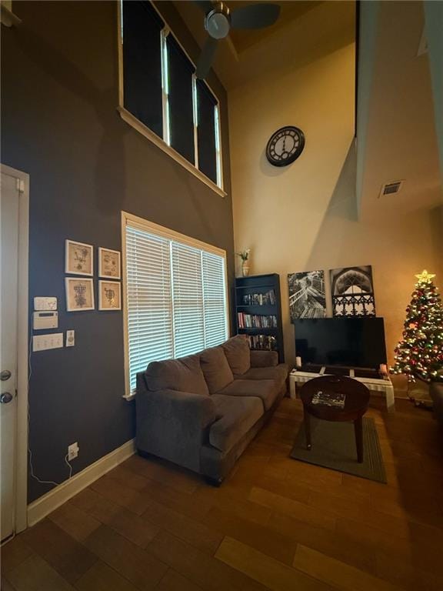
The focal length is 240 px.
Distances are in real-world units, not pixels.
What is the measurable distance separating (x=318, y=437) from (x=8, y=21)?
4427mm

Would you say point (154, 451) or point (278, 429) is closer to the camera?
point (154, 451)

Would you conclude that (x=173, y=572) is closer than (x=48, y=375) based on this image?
Yes

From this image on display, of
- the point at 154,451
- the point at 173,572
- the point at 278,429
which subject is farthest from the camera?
the point at 278,429

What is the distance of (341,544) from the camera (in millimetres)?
1434

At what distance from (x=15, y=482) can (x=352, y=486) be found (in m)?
2.46

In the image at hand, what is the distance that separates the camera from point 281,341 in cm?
414

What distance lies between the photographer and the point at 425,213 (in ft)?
11.1

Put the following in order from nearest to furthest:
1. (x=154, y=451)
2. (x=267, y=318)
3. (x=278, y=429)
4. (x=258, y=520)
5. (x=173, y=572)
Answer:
1. (x=173, y=572)
2. (x=258, y=520)
3. (x=154, y=451)
4. (x=278, y=429)
5. (x=267, y=318)

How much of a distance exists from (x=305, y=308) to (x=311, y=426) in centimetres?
192

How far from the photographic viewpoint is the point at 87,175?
7.25 ft

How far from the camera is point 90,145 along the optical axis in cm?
226

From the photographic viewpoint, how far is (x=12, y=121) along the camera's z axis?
1.72 meters

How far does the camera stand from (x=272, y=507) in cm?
171

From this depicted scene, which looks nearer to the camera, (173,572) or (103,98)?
(173,572)

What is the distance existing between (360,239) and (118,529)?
4394 mm

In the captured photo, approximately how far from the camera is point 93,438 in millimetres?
2090

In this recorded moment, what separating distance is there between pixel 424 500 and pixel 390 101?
2.78m

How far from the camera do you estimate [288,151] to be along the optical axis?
14.3ft

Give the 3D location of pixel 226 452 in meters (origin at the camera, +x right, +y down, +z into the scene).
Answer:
(0.04, 1.26, 1.92)

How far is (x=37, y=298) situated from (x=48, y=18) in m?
2.35

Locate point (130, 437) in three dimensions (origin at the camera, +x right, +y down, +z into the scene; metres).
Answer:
(-0.93, 1.44, 2.41)

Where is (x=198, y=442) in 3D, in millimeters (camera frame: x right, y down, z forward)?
(-195, 1226, 1980)
